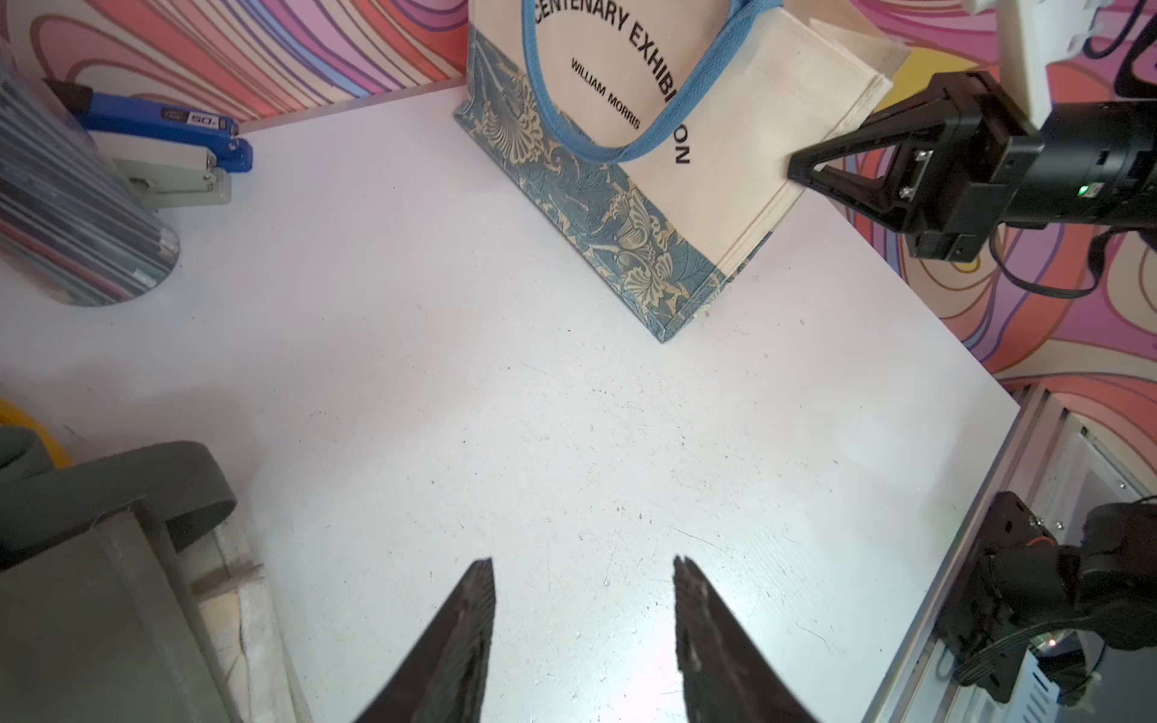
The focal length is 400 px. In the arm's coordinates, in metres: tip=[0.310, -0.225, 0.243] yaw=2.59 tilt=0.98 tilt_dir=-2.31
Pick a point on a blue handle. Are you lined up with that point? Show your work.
Blue handle: at (681, 111)
Where the gripper would land if it went straight down: (496, 585)
Gap right in the picture ≈ 0.084 m
Gap up in the picture ≈ 0.269 m
Picture right, in the arm's axes = (cos(yaw), sin(yaw)) = (cos(2.59), sin(2.59)) = (-0.852, 0.524)
Picture up, in the arm's axes = (-sin(yaw), cos(yaw)) = (-0.524, -0.852)
Move = gap right · picture right + gap up · picture up = 0.084 · (-0.852, 0.524) + 0.269 · (-0.524, -0.852) = (-0.213, -0.185) m
New position = tip + move = (0.310, -0.225) + (-0.213, -0.185) = (0.097, -0.410) m
Distance to move = √((-0.213)² + (-0.185)²) = 0.282 m
Lined up (within 0.02 m)? 0.282 ≥ 0.02, so no
